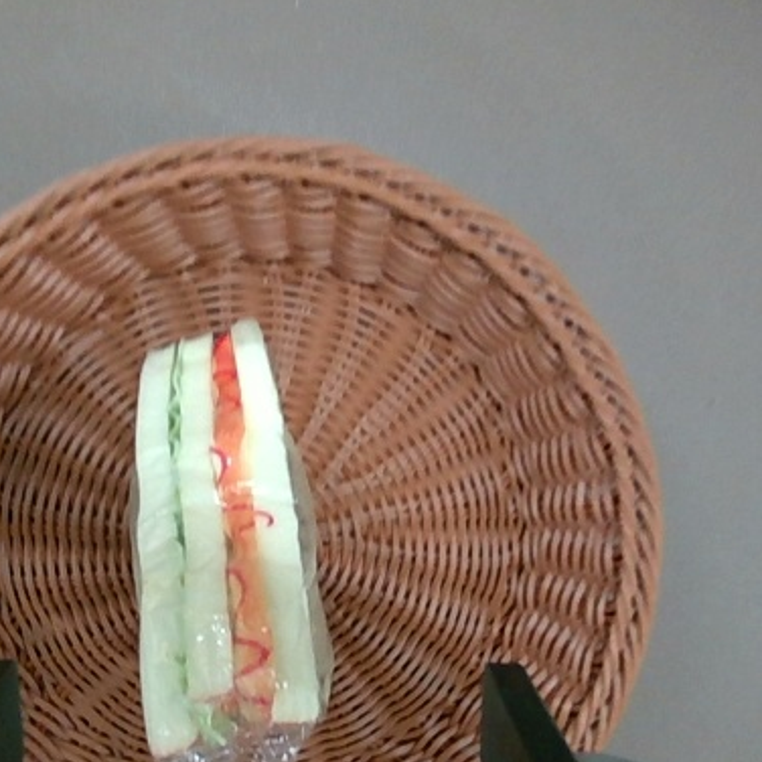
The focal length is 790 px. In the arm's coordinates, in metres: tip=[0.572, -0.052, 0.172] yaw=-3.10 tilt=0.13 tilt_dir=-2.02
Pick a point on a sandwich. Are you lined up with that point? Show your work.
Sandwich: at (225, 546)
Spot straight below the gripper: (258, 605)
Offset right in the picture ≈ -0.008 m
Offset up in the picture ≈ 0.015 m
Picture right, in the arm's axes = (cos(yaw), sin(yaw)) = (cos(-3.10), sin(-3.10)) = (-0.999, -0.042)
Picture up, in the arm's axes = (-sin(yaw), cos(yaw)) = (0.042, -0.999)
Move = offset right · picture right + offset up · picture up = -0.008 · (-0.999, -0.042) + 0.015 · (0.042, -0.999) = (0.009, -0.015) m
Goal = tip + move = (0.572, -0.052) + (0.009, -0.015) = (0.581, -0.067) m
Length of the move = √(0.009² + (-0.015)²) = 0.017 m
Lined up (within 0.02 m)? 0.017 < 0.02, so yes
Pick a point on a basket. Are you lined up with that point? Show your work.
Basket: at (473, 436)
Spot straight below the gripper: (258, 605)
Offset right in the picture ≈ 0.088 m
Offset up in the picture ≈ 0.038 m
Picture right, in the arm's axes = (cos(yaw), sin(yaw)) = (cos(-3.10), sin(-3.10)) = (-0.999, -0.042)
Picture up, in the arm's axes = (-sin(yaw), cos(yaw)) = (0.042, -0.999)
Move = offset right · picture right + offset up · picture up = 0.088 · (-0.999, -0.042) + 0.038 · (0.042, -0.999) = (-0.086, -0.042) m
Goal = tip + move = (0.572, -0.052) + (-0.086, -0.042) = (0.486, -0.094) m
Length of the move = √((-0.086)² + (-0.042)²) = 0.096 m
Lined up (within 0.02 m)? 0.096 ≥ 0.02, so no
